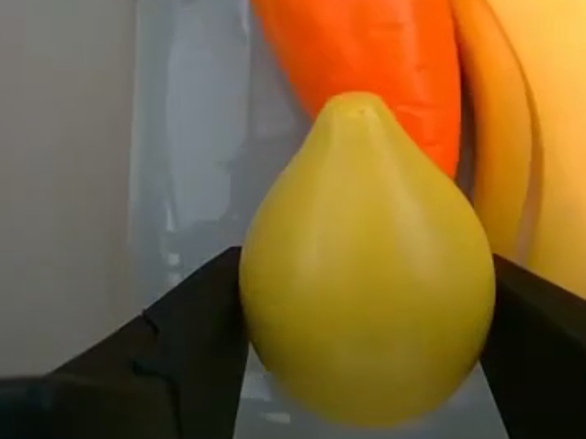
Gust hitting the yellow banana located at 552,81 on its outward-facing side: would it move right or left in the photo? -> left
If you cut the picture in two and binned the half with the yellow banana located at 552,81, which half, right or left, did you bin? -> right
